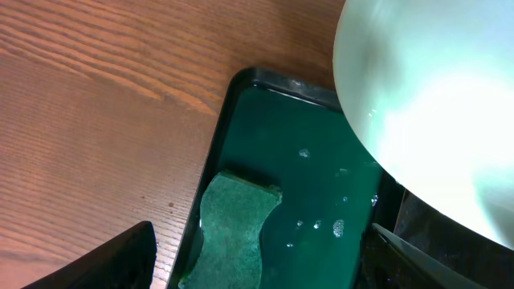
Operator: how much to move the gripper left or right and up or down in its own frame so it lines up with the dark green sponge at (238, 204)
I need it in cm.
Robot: 1.9 cm left, 8.5 cm down
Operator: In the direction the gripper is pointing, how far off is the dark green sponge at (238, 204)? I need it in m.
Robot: 0.123 m
